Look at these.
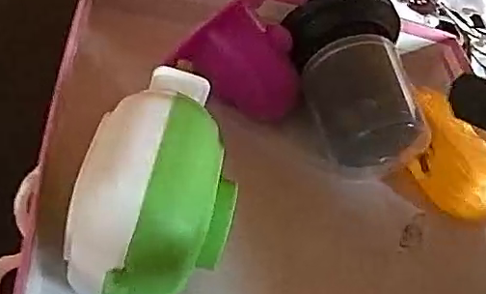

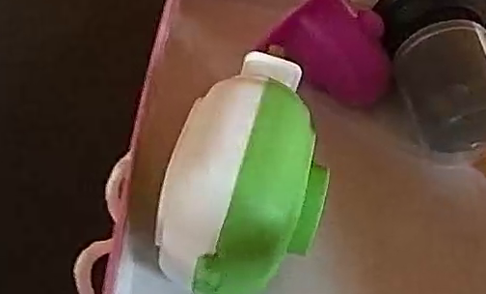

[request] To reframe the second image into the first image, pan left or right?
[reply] right
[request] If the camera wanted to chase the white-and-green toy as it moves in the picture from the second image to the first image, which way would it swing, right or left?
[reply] left
